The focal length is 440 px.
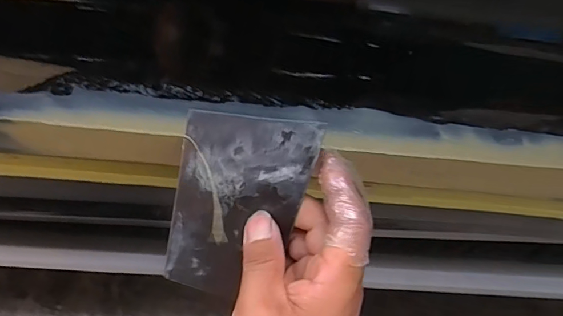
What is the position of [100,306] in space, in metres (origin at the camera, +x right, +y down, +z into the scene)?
(-0.311, 0.253, 0.697)

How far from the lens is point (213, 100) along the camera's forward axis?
9.34 inches

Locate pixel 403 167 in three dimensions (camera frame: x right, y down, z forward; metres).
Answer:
(0.077, 0.008, 0.289)

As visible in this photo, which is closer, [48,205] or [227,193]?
[227,193]

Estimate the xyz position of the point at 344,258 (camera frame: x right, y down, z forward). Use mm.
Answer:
(31, 52, 223)

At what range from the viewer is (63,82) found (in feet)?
0.742

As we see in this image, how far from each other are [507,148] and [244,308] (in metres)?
0.179

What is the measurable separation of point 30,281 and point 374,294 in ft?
1.872

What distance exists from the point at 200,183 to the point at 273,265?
0.066m

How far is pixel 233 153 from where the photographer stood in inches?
9.66

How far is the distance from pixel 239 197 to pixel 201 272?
6.8 centimetres

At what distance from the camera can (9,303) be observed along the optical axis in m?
0.690

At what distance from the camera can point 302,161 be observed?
9.54 inches

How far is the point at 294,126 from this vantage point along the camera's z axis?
235 mm

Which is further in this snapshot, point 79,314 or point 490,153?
point 79,314

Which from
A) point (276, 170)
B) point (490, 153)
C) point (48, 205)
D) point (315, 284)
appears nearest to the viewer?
point (315, 284)

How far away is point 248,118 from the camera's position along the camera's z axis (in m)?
0.237

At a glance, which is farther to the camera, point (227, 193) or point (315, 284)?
point (227, 193)

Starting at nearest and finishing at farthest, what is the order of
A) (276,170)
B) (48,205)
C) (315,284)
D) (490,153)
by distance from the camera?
(315,284) < (276,170) < (490,153) < (48,205)

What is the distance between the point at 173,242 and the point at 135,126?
83 millimetres

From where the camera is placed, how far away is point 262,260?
24.0 cm

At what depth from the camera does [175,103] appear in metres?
0.236

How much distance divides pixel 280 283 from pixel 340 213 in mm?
50
